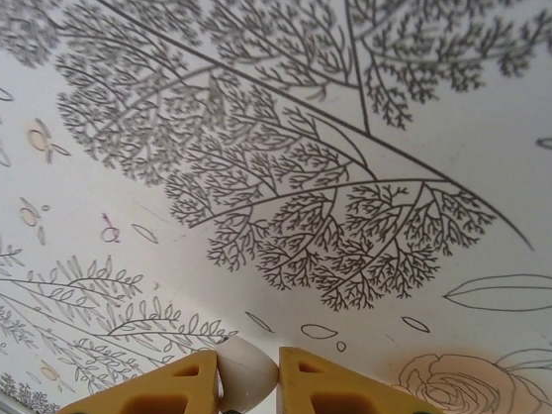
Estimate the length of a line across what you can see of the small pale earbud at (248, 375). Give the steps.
True span ~ 1.6 cm
Opposite edges: (245, 340), (251, 409)
Span in the image = sqrt((251 - 245)**2 + (409 - 340)**2) = 69 px
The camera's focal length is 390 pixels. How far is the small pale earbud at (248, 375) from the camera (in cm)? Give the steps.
Depth = focal length * true span / span in the image = 390 * 1.6 / 69 = 9.0 cm
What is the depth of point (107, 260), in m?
0.11
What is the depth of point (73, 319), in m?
0.13
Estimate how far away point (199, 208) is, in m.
0.09
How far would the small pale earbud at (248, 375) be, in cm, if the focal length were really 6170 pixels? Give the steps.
Depth = focal length * true span / span in the image = 6170 * 1.6 / 69 = 143.1 cm
